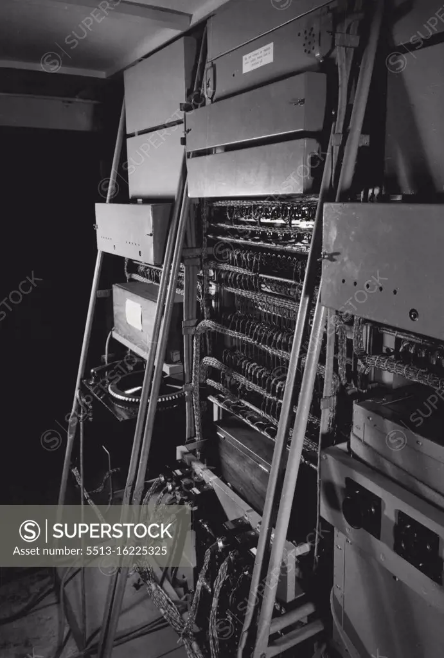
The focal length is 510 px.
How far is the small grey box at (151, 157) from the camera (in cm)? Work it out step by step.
Endpoints: (155, 130), (155, 198)
Actual size ≈ 32.0 cm
Apparent size = 198 - 130 = 68 px
Distance = focal length × actual size / apparent size = 510 × 32.0 / 68 = 240.0 cm
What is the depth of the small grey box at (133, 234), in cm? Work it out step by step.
Endpoints: (95, 233), (168, 233)
Actual size ≈ 33.0 cm
Apparent size = 168 - 95 = 73 px
Distance = focal length × actual size / apparent size = 510 × 33.0 / 73 = 230.5 cm
